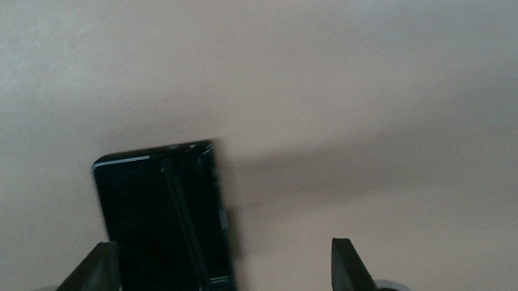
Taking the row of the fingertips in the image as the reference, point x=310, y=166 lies above it.
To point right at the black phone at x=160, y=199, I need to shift 1.6 inches left and 0.3 inches up.
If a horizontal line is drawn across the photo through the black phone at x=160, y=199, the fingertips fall below it.
